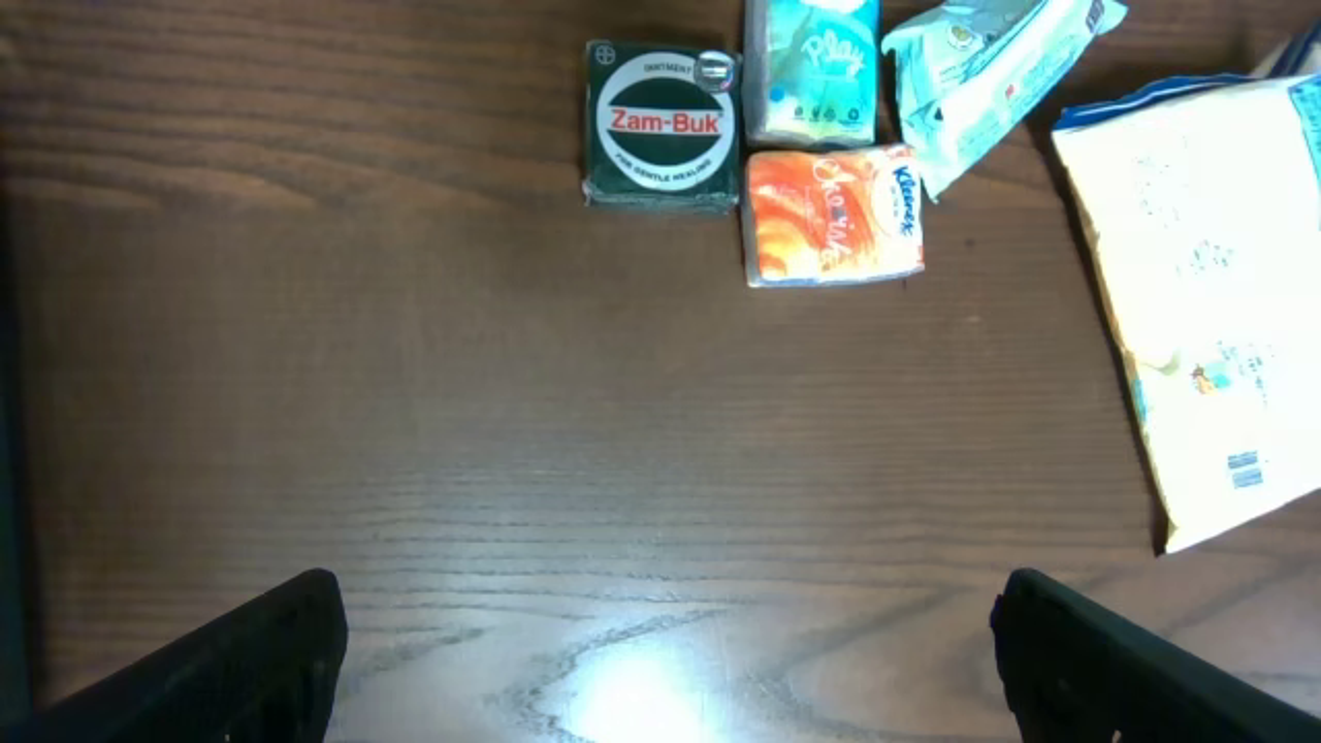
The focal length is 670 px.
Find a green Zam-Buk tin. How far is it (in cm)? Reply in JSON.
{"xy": [663, 110], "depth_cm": 26.9}
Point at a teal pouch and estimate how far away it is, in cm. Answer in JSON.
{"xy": [987, 52], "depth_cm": 26.6}
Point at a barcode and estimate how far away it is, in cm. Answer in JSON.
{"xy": [1245, 471], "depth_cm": 33.1}
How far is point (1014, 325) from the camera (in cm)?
31.7
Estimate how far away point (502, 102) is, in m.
0.285
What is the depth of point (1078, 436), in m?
0.323
